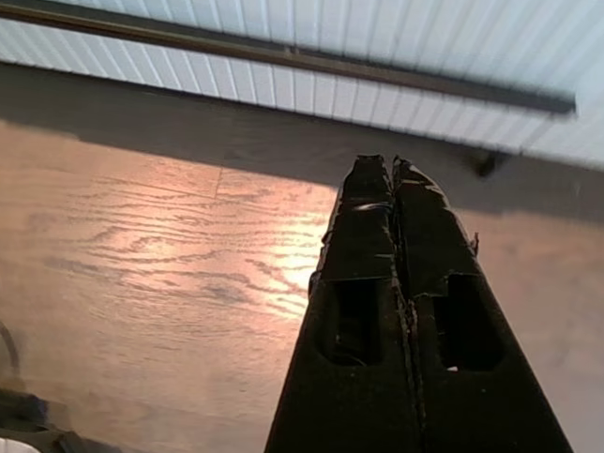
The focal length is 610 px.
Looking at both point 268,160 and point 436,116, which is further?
point 268,160

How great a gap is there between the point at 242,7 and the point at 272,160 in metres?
0.312

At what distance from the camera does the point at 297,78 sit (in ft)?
1.944

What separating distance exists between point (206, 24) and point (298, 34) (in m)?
0.084

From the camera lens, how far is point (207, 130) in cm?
80.0

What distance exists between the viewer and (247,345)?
0.741 m

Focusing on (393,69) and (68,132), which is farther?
(68,132)

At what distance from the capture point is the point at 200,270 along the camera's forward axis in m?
0.760

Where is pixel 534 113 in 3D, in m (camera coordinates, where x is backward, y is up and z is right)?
(-0.529, 0.102, 0.209)

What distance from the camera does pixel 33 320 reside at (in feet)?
2.458

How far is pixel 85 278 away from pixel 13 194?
145mm

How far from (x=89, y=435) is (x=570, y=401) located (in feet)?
1.883

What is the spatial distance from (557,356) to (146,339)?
1.647 ft

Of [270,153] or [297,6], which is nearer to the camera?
[297,6]

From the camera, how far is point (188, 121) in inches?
31.62

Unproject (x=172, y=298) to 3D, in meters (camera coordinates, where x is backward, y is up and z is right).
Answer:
(-0.754, -0.088, -0.157)

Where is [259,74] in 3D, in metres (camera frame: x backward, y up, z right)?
(-0.601, 0.152, -0.041)

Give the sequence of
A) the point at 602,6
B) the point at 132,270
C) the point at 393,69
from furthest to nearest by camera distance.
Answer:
the point at 132,270, the point at 393,69, the point at 602,6

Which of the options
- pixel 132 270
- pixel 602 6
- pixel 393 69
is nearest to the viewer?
pixel 602 6

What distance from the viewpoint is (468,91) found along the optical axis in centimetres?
52.7

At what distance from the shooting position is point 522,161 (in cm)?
78.3

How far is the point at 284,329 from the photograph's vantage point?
746 mm

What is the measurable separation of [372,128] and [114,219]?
0.352m
